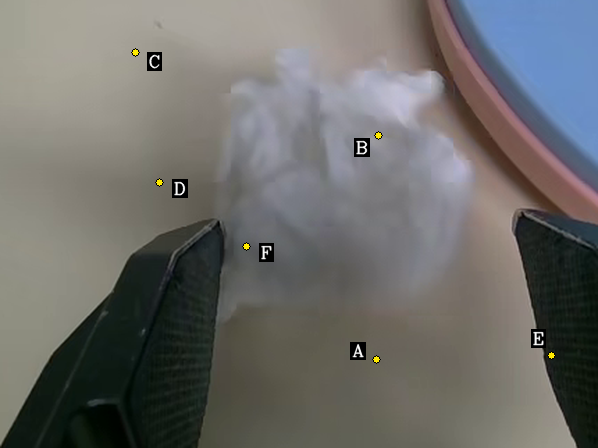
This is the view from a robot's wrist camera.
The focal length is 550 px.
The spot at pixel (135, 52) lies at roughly 151 millimeters from the camera.
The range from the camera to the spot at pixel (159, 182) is 126 millimeters.
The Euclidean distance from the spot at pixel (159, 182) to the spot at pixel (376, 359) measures 62 millimeters.
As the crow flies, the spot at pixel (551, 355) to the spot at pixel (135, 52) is 128 millimeters.
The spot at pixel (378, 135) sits 104 millimeters from the camera.
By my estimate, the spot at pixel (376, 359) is 109 millimeters from the camera.
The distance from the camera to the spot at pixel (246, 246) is 101 millimeters.
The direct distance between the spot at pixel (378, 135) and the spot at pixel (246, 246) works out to 33 millimeters.
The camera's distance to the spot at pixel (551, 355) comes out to 85 millimeters.
